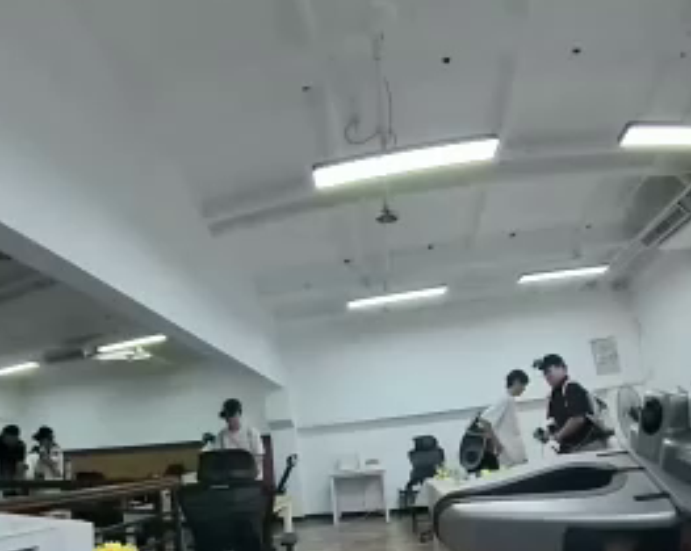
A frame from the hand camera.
Of the two, pixel 353,45 and pixel 311,122, the farther is pixel 311,122.
Taking pixel 411,90 as the reference, pixel 101,442 is farther away by 1.4 m.
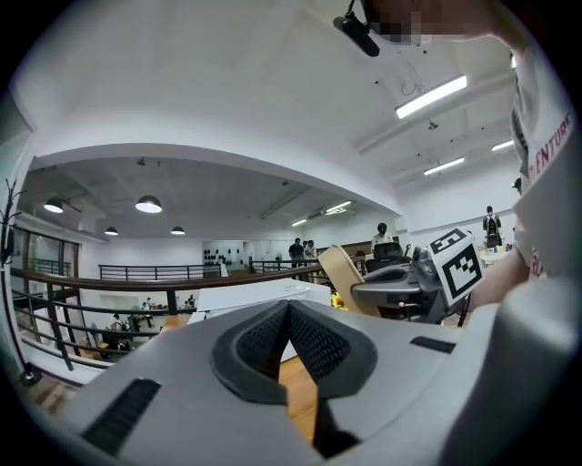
Of the two, the container @ 342,270 and pixel 365,167, the farther is pixel 365,167.
Taking pixel 198,154 as the reference, pixel 165,181 is farther away by 1.4 m.
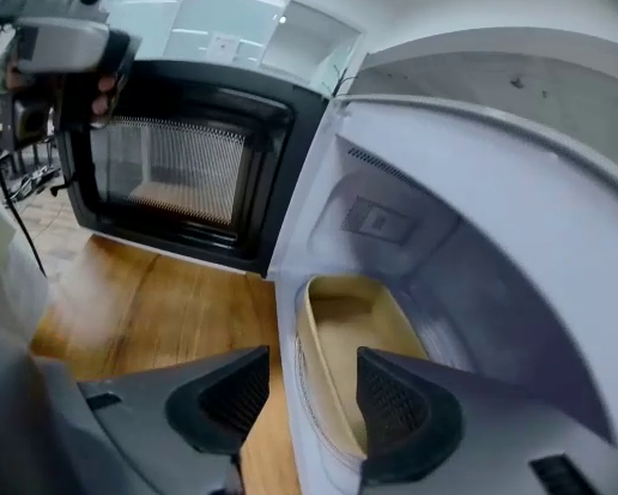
Of the two, pixel 325,163 and pixel 182,308, the farther is pixel 182,308.
